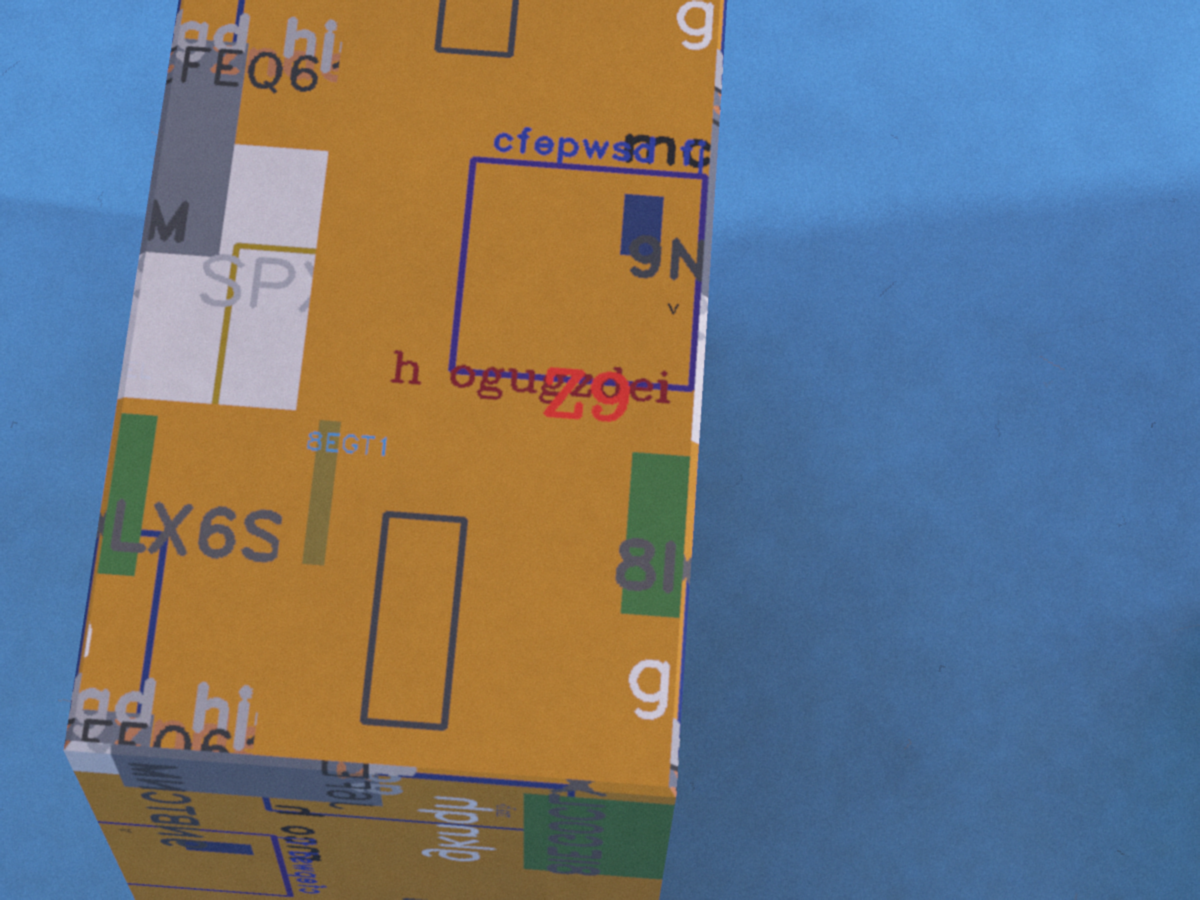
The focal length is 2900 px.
Q: What depth would a depth sensor at the camera report for the point at (687, 473), in cm?
A: 29.8
Q: If I'm looking through this camera, how far away is the point at (867, 135), in cm?
A: 55.6
Q: The point at (270, 895) or the point at (574, 775), which one's closer?
A: point at (574, 775)
